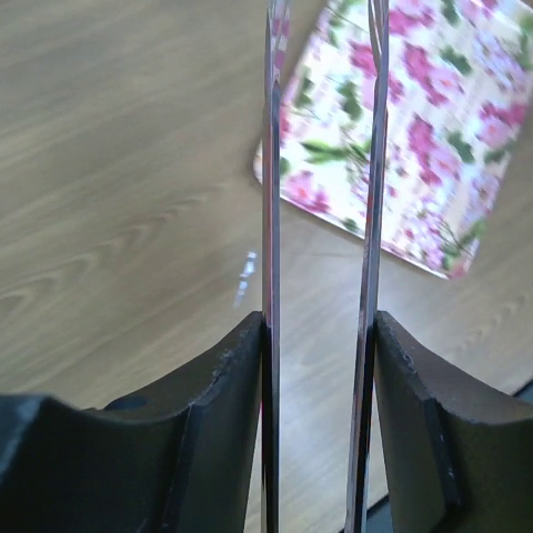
Figure out whether the pink-flowered tray at [466, 58] lies left or right of the hand.
Pretty sure it's right.
How far ahead of the fingertips, along the gripper's axis, is the pink-flowered tray at [466, 58] in cm? No need to be exact.
35 cm.
